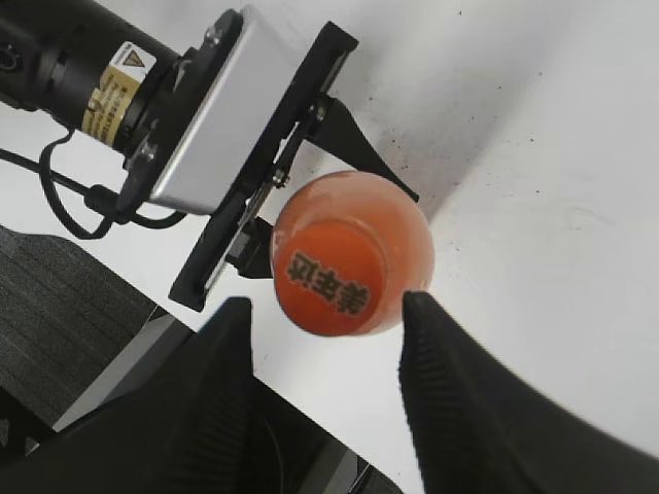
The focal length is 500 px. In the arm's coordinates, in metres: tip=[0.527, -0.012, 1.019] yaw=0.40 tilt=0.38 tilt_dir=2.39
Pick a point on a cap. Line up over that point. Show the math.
Cap: pixel (332, 279)
Where the gripper would land: (328, 329)
Offset right in the image ≈ 0.001 m
Offset up in the image ≈ 0.013 m
Image right, in the arm's axes = (cos(yaw), sin(yaw)) = (cos(0.40), sin(0.40)) = (0.921, 0.389)
Image up, in the arm's axes = (-sin(yaw), cos(yaw)) = (-0.389, 0.921)
Move = offset right · image right + offset up · image up = 0.001 · (0.921, 0.389) + 0.013 · (-0.389, 0.921) = (-0.004, 0.012) m
Goal = tip + move = (0.527, -0.012) + (-0.004, 0.012) = (0.523, 0.000) m
Distance to move = √((-0.004)² + 0.012²) = 0.013 m
Lined up to begin with (within 0.02 m)? 0.013 < 0.02, so yes
